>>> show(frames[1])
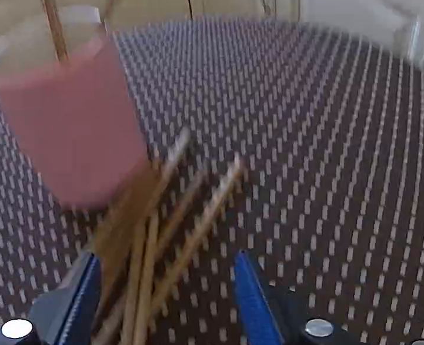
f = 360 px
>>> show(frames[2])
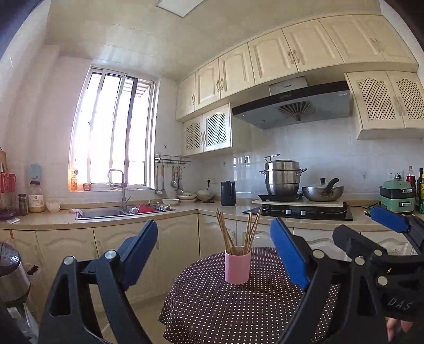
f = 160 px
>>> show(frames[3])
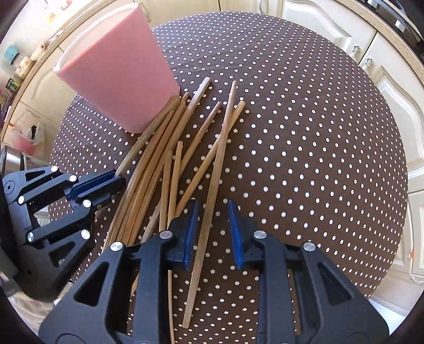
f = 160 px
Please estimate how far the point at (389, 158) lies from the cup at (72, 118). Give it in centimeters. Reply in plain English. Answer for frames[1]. Around 22 cm, point to point.
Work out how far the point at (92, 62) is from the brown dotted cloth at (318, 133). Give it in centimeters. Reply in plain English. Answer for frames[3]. Straight line: 21 cm.
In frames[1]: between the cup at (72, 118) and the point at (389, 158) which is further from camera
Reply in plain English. The point at (389, 158) sits farther back.
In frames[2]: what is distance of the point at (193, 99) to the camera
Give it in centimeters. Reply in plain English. 168 cm from the camera.
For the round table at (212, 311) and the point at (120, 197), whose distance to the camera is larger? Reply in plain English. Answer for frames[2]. I think the point at (120, 197).
